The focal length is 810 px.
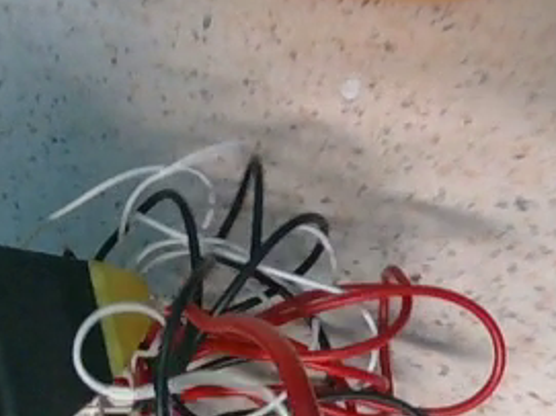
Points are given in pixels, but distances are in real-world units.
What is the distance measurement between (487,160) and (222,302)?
10.1 centimetres

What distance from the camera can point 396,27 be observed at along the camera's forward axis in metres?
0.284

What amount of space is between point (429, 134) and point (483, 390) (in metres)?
0.088

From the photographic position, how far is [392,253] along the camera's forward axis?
10.83 inches

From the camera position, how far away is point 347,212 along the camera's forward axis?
282 millimetres

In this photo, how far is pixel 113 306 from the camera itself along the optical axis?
0.768ft

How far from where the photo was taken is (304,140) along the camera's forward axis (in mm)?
291

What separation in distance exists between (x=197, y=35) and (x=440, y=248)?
12.3 cm

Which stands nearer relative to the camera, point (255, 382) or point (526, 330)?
point (526, 330)

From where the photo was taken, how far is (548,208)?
26.0 centimetres

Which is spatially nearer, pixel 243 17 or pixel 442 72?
pixel 442 72

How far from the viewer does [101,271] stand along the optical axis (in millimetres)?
233

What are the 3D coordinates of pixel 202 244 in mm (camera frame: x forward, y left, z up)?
(293, 27, -13)

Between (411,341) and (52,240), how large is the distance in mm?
147

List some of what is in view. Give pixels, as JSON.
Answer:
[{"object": "red cable", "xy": [499, 349]}]

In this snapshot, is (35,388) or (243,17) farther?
(243,17)

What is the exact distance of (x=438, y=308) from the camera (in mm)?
268

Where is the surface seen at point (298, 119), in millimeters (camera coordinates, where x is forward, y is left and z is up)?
(292, -8, 32)
